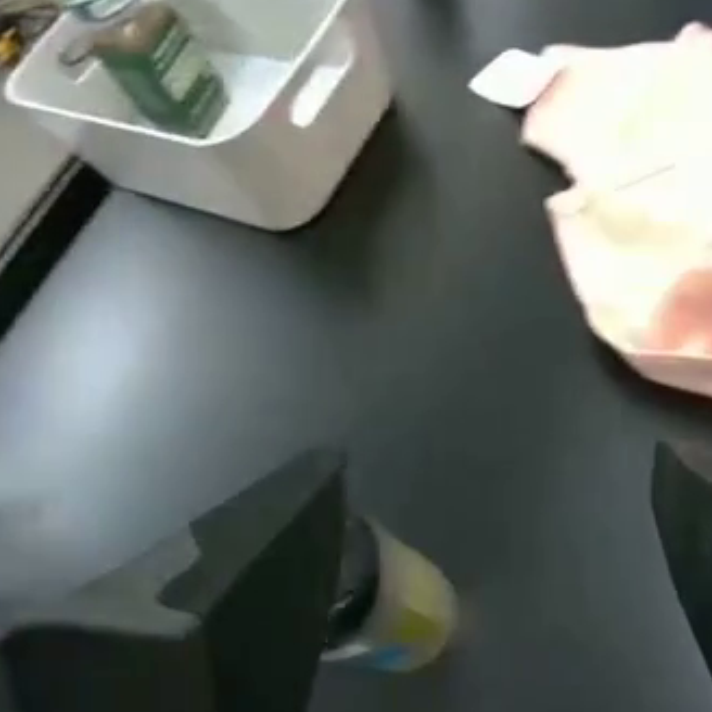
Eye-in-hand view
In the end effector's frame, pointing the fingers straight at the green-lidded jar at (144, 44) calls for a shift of 7.0 in to the left and 3.2 in up.
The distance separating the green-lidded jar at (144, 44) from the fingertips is 15.3 in.
